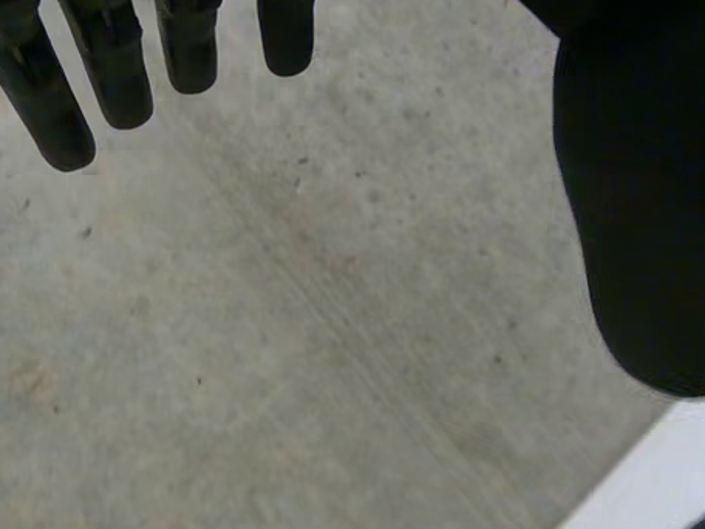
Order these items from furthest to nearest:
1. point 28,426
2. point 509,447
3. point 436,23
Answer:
point 436,23
point 509,447
point 28,426

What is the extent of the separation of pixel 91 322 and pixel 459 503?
37.1cm

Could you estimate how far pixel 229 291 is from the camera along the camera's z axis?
1.824ft

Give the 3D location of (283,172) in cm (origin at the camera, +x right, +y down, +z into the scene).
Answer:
(-6.8, -9.0, 60.2)

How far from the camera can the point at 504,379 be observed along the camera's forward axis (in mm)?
596

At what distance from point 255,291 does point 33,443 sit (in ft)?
0.759

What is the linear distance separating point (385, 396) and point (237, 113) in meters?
0.313

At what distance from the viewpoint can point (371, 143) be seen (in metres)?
0.633

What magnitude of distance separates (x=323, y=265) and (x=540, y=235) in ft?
0.765

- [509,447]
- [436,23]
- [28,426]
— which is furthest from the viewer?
[436,23]

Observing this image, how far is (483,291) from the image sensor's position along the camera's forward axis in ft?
2.022

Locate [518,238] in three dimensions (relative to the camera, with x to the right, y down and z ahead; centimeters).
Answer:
(17.0, -2.5, 64.2)

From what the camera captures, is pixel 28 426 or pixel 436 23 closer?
pixel 28 426

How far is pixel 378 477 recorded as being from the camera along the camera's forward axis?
54.0 cm

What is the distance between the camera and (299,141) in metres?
0.615

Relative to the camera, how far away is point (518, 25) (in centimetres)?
72.0

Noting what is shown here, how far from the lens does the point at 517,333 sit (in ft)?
2.009

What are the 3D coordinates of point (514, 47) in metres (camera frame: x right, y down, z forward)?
(0.179, -0.242, 0.709)

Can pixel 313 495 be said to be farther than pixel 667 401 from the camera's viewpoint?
No

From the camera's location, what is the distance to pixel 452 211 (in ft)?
2.077

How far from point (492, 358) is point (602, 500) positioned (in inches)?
6.30

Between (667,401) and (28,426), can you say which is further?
(667,401)

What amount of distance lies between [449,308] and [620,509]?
229mm
